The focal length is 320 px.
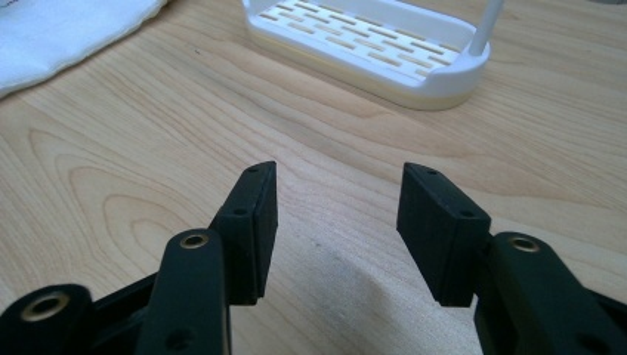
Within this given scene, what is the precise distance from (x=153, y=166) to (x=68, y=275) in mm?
58

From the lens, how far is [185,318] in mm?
50

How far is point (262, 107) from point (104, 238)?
10.3 centimetres

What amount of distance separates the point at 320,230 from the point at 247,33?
0.562 feet

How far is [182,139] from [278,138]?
0.051 m

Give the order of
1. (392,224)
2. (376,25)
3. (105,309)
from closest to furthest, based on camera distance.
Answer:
(105,309) < (392,224) < (376,25)

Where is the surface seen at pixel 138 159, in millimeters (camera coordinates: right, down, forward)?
(-89, -10, 163)

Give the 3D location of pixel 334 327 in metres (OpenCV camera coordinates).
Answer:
(0.008, 0.053, 0.114)

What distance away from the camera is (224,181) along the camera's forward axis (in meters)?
0.154

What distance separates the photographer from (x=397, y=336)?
112 mm

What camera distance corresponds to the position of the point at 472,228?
2.80 inches

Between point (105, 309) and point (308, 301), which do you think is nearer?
point (105, 309)

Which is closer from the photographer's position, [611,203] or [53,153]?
[611,203]

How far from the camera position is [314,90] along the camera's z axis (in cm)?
19.4

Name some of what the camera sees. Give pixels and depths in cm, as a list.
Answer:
- cloth (58,28): 22.8 cm
- rack (370,45): 20.2 cm

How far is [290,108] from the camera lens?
185 millimetres

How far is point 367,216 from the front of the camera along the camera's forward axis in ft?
0.463

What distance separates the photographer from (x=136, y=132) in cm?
17.4
